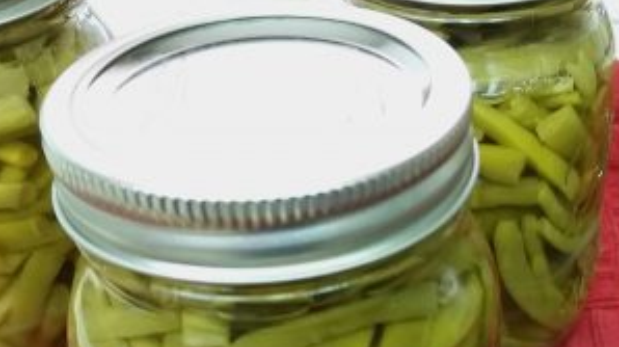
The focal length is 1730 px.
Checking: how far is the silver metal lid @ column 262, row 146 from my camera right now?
The silver metal lid @ column 262, row 146 has a depth from the camera of 29.6cm.
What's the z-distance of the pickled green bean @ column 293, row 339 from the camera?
Measured from the camera, the pickled green bean @ column 293, row 339 is 29.9cm away.
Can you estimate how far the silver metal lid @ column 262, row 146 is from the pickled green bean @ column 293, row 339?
A straight line from the pickled green bean @ column 293, row 339 to the silver metal lid @ column 262, row 146 would be 3.4cm long.
